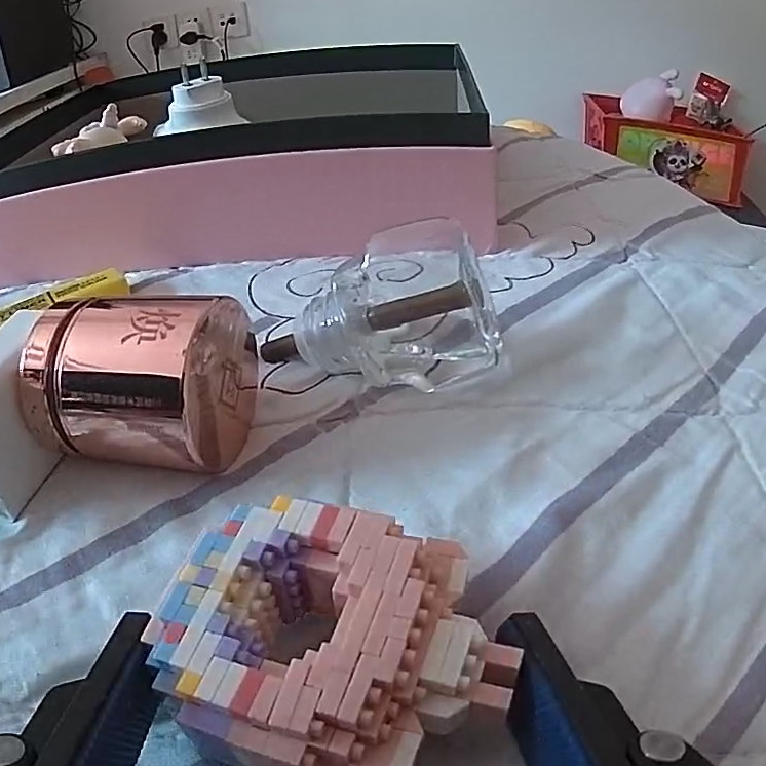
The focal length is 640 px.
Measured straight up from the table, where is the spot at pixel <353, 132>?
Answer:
About 5.0 cm
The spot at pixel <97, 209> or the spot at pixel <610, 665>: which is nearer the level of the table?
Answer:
The spot at pixel <610, 665>
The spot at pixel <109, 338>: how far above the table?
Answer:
About 3.7 cm
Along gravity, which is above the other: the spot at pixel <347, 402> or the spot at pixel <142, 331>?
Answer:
The spot at pixel <142, 331>
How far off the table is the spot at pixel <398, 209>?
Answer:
About 1.8 cm
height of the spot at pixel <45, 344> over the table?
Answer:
About 3.6 cm
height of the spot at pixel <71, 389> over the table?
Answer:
About 2.8 cm
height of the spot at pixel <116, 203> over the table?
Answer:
About 3.2 cm
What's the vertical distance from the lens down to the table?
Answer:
About 10.9 cm
